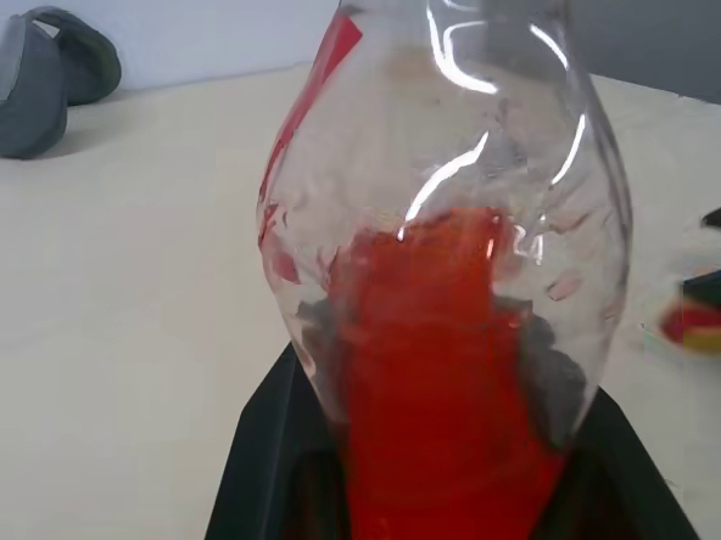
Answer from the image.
- Please tell me the depth of point <523, 539> as seen from the camera.
Options: 69 mm | 150 mm | 330 mm
- 69 mm
- please estimate depth for point <22, 148>
Options: 169 mm | 369 mm
- 369 mm
- Please identify which of point <666, 314> and point <15, 102> is nearest the camera.
Options: point <15, 102> | point <666, 314>
- point <666, 314>
- Depth estimate for point <56, 22>, please.
Options: 659 mm | 425 mm | 274 mm
- 425 mm
